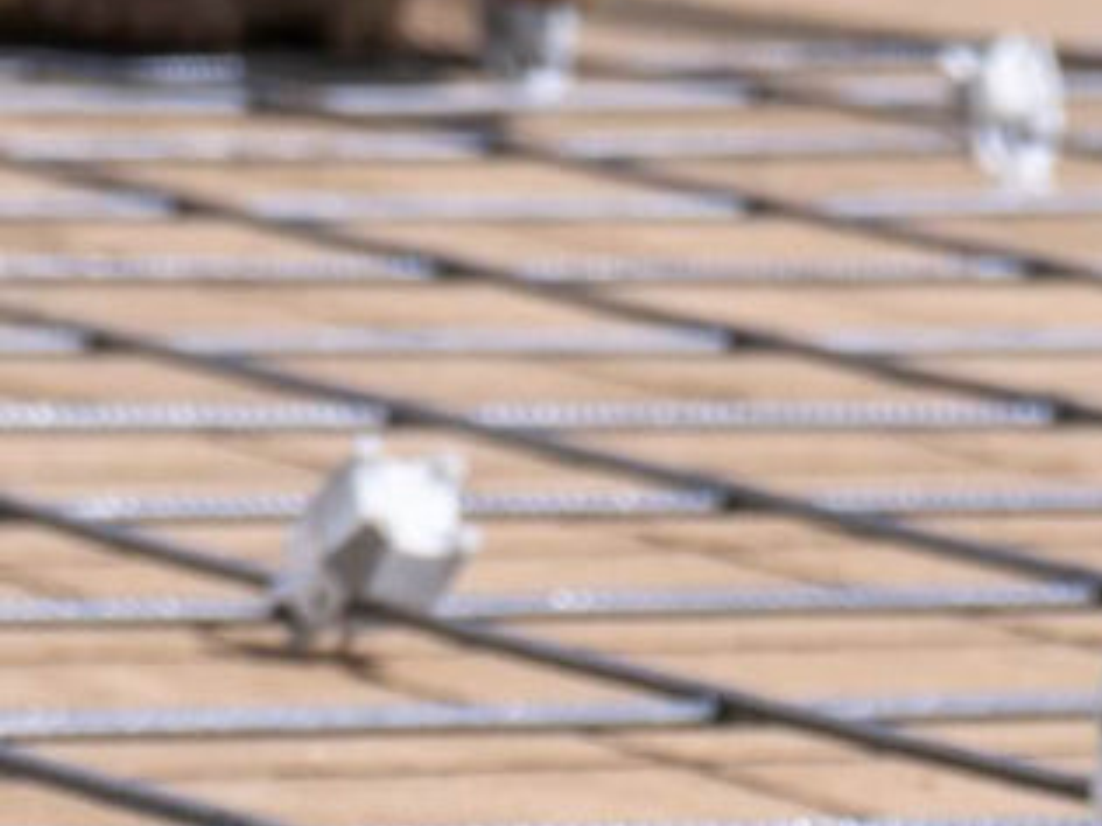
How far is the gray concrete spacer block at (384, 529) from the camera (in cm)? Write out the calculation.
Edge pixels: (355, 444), (354, 623)
Physical size ~ 3.8 cm
Size in pixels = sqrt((355 - 354)**2 + (623 - 444)**2) = 179 px
Focal length ~ 12110 px
Depth = focal length * physical size / size in pixels = 12110 * 3.8 / 179 = 257.1 cm
